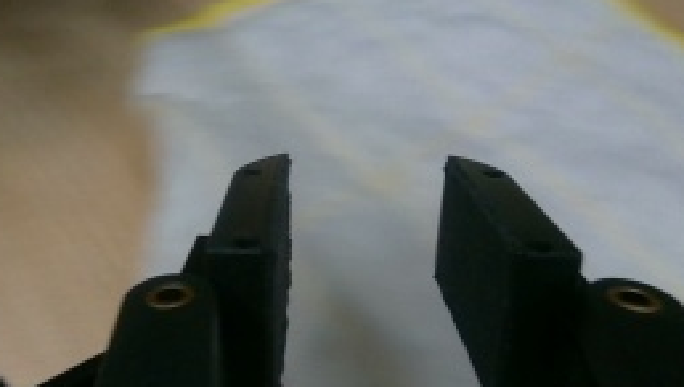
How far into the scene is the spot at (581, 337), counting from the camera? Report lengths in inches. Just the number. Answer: 2.6
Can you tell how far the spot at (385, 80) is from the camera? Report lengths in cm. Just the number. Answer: 20.0
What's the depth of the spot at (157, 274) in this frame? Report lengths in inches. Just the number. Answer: 6.2
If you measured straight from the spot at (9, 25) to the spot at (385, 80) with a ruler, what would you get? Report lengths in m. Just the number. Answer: 0.138
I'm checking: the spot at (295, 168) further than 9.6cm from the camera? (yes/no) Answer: Yes
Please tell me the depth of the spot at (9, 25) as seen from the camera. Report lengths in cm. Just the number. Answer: 20.2
